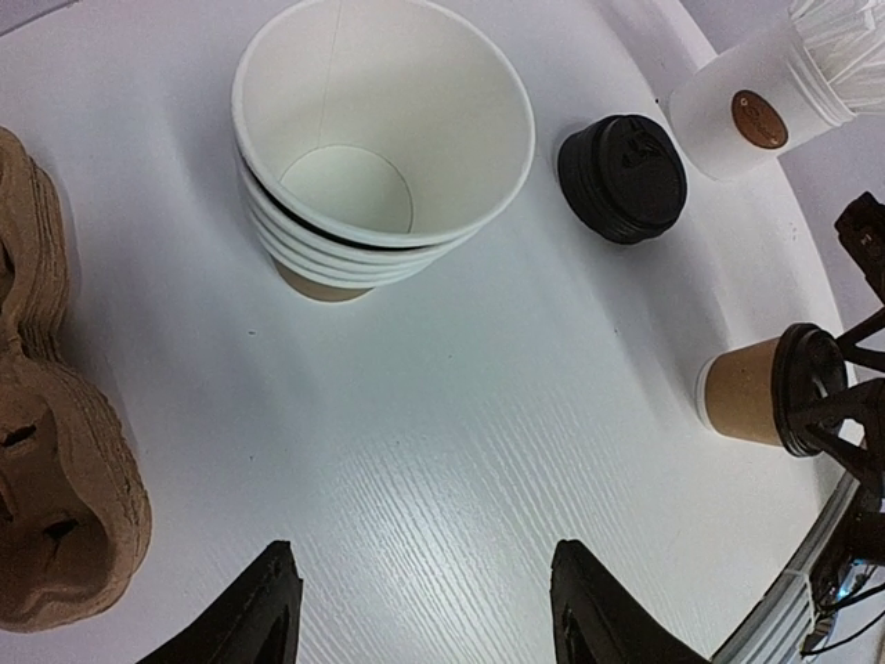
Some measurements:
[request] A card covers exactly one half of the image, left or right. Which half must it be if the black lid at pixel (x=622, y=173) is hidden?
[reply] right
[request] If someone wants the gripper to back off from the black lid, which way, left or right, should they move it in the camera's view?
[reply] left
